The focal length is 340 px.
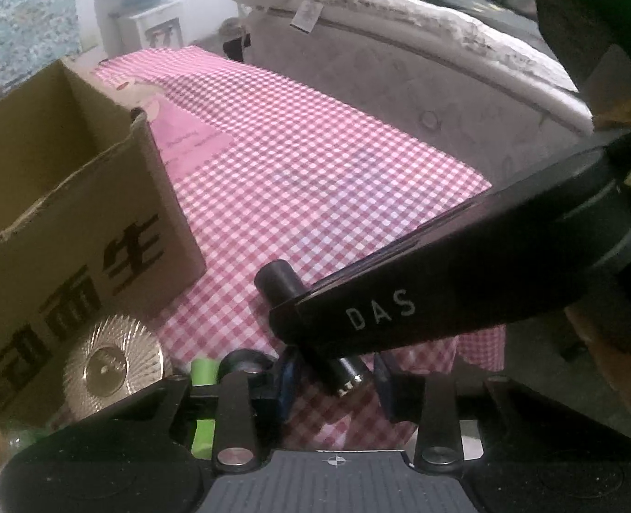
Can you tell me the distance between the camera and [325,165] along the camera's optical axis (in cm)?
25.5

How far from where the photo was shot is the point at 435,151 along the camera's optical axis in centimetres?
26.5

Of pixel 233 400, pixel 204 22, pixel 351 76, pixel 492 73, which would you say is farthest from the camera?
pixel 204 22

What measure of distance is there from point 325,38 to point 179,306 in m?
0.558

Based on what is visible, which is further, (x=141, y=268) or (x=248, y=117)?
(x=248, y=117)

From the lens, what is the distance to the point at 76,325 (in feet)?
0.450

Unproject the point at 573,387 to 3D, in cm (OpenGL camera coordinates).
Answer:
(60.4, -30.4, -60.8)

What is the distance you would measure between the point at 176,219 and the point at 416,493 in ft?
0.496

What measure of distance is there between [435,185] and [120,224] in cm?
20.7

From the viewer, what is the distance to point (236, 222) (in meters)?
0.223

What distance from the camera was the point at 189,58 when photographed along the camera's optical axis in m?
0.396

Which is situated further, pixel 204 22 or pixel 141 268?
pixel 204 22

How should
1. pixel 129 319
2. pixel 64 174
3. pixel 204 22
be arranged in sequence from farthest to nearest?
pixel 204 22 > pixel 64 174 > pixel 129 319

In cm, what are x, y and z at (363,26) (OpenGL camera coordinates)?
(7.2, 37.8, -47.7)

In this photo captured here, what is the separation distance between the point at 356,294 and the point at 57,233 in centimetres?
11.4

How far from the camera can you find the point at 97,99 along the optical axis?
0.144 m

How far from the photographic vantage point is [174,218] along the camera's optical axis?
0.157 metres

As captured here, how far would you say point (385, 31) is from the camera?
1.504ft

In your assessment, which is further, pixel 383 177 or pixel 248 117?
pixel 248 117

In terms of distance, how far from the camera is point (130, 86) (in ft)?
1.142

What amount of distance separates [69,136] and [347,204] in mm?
263

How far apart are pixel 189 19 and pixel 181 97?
69.56 inches

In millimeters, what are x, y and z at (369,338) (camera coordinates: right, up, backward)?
(16, -24, -101)
